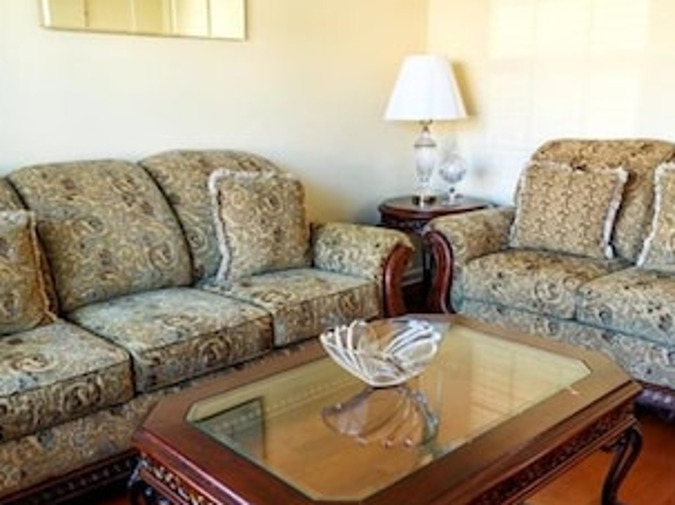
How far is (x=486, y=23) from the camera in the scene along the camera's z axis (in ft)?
13.0

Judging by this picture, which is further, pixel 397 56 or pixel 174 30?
pixel 397 56

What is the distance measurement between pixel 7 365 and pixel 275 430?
86 cm

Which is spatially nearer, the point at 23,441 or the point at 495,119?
the point at 23,441

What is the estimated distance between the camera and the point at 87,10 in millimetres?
2849

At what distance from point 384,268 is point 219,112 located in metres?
1.12

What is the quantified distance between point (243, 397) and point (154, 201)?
51.0 inches

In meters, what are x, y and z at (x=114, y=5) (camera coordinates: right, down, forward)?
(-0.88, -0.97, 2.92)

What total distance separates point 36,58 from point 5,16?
0.17 meters

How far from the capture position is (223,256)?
2.86 m

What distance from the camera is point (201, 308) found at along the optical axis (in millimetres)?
2437

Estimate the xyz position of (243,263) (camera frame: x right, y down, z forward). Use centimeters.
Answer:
(-37, 5, 283)

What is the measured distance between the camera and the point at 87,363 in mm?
2030

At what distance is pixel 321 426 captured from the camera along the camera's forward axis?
5.31ft

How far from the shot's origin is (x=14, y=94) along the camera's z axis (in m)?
2.73

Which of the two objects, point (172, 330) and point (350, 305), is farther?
point (350, 305)

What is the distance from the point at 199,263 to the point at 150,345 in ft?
2.41

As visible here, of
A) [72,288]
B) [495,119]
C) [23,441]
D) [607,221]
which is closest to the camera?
[23,441]

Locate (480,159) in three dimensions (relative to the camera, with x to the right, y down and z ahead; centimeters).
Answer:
(83, -53, 413)

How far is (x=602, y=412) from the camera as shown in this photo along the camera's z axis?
163 cm

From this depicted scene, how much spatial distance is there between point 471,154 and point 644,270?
5.12 feet

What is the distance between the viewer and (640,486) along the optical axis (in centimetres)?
215

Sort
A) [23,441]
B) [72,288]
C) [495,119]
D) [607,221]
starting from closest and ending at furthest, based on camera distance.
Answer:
[23,441] < [72,288] < [607,221] < [495,119]
